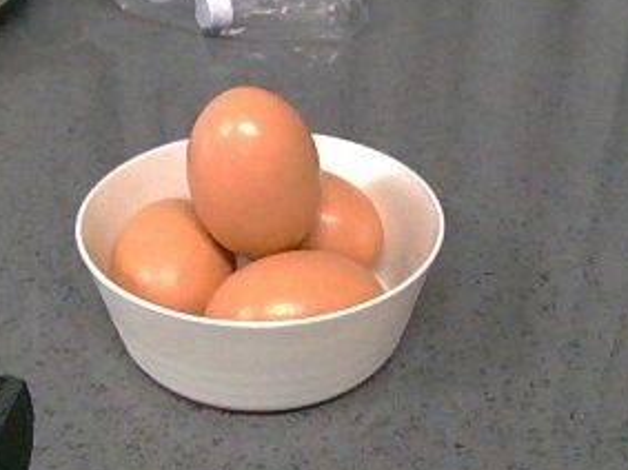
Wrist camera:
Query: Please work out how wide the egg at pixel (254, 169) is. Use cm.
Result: Around 4.1 cm, I'd say.
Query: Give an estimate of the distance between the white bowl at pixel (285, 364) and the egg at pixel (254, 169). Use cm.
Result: They're about 5.8 cm apart.
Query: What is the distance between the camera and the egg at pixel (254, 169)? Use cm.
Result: Roughly 26.4 cm.
